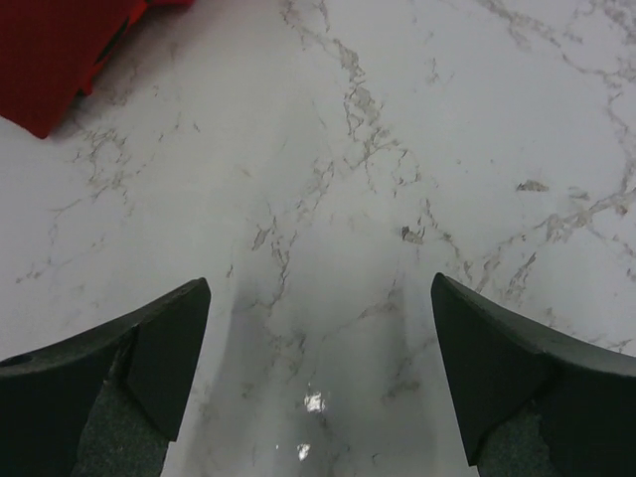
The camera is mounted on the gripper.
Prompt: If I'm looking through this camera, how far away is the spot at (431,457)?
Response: ~5.7in.

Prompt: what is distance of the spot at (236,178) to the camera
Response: ~8.1in.

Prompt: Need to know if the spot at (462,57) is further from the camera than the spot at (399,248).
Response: Yes.

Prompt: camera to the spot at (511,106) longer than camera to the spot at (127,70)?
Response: No.

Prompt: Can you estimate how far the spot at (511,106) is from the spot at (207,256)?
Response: ~6.8in.

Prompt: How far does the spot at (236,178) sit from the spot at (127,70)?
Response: ~4.7in.

